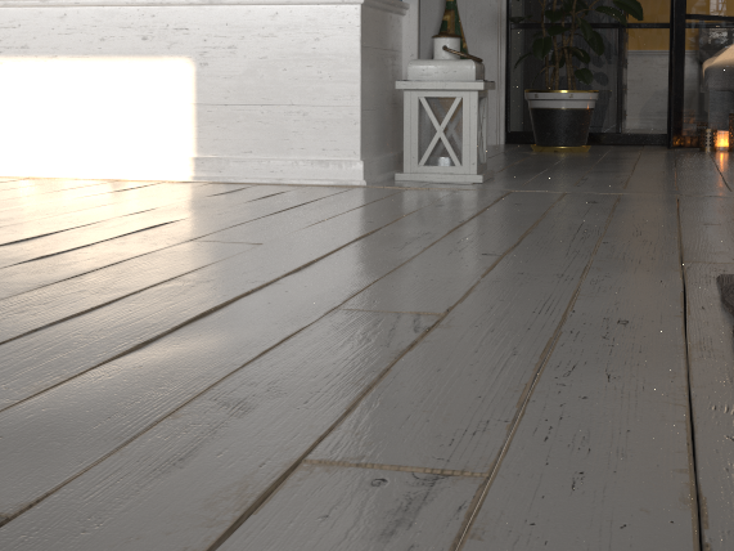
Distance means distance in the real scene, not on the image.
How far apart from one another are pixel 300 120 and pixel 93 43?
738mm

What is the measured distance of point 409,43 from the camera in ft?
13.0

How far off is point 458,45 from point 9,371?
2.66 meters

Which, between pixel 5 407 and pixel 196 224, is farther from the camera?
pixel 196 224

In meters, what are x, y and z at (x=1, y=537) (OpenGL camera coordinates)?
(-0.25, -0.18, -0.80)

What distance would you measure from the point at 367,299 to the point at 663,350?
480mm

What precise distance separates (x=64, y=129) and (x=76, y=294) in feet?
7.19

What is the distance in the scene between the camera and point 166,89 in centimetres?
363

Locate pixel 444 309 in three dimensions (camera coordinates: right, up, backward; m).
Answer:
(0.11, -0.05, -1.57)

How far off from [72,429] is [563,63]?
4.83 metres

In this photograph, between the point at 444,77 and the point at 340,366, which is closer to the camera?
the point at 340,366

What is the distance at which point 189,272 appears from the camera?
1.89m

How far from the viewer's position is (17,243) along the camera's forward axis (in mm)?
2226

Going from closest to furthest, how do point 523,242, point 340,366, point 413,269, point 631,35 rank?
point 340,366 → point 413,269 → point 523,242 → point 631,35

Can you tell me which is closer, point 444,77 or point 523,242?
point 523,242

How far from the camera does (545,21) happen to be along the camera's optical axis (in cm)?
599

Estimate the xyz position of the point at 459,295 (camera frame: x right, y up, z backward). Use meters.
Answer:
(0.14, -0.03, -1.68)

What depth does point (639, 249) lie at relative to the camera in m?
2.12

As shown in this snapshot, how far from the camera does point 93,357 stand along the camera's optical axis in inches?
51.6

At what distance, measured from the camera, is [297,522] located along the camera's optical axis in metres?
0.82

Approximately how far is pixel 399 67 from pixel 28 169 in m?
1.29

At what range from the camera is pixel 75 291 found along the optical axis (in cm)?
170

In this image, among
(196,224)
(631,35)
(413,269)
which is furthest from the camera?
(631,35)
